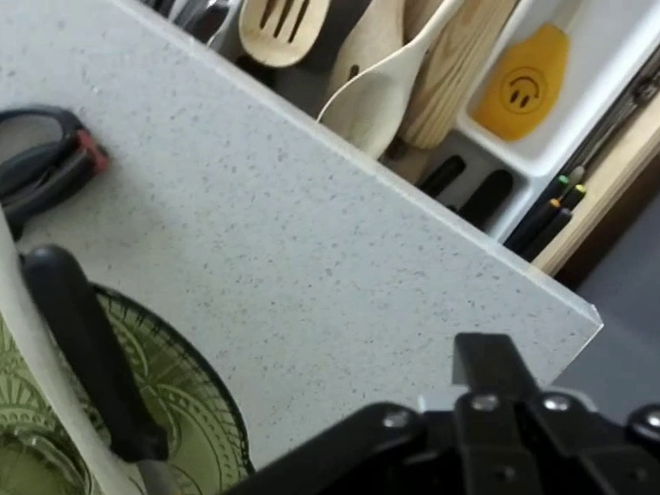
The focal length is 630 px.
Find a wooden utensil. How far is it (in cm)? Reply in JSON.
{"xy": [373, 41], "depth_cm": 46.6}
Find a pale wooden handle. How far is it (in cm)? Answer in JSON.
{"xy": [461, 50], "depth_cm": 47.0}
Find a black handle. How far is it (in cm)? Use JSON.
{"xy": [64, 293], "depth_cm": 32.2}
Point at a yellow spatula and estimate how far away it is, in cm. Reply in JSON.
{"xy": [530, 67], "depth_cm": 50.5}
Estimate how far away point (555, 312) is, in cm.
43.9
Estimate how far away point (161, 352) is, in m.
0.35
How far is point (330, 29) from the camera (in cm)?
46.7
